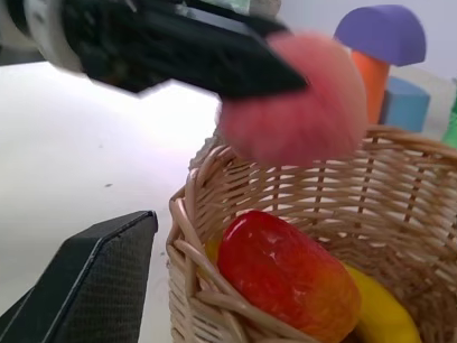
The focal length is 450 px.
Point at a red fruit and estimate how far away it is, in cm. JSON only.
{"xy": [282, 271], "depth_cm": 17.9}
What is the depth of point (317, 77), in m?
0.17
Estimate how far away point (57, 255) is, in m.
0.07
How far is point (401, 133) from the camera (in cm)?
28.6
